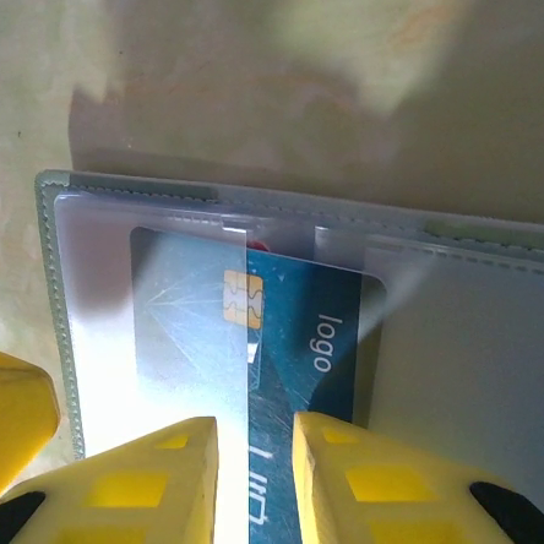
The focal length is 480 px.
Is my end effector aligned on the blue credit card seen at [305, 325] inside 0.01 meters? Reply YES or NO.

NO

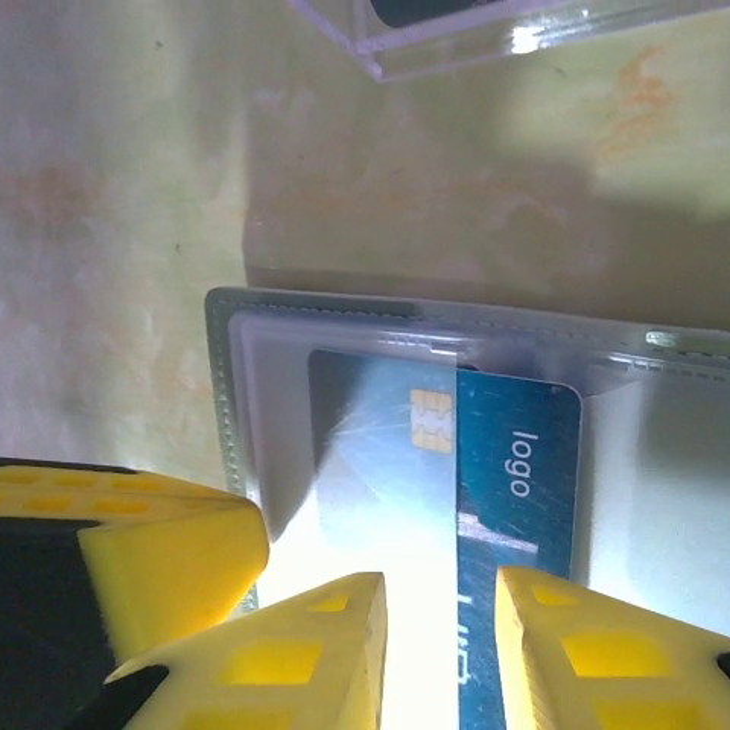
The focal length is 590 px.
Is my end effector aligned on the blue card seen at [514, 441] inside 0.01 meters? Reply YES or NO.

NO

